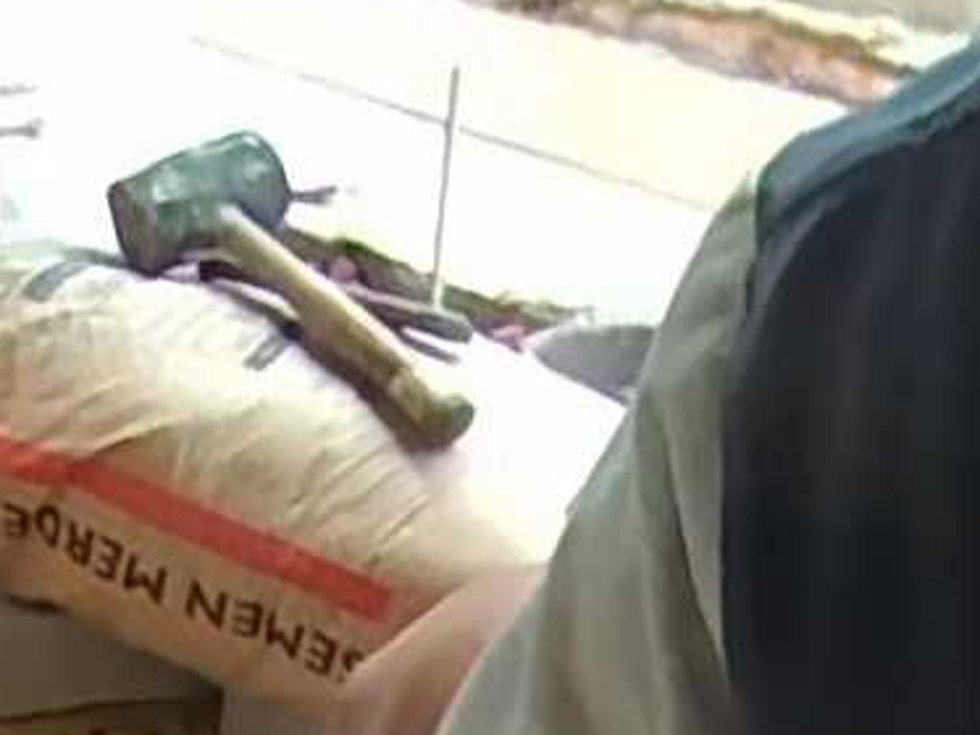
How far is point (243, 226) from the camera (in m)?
0.969
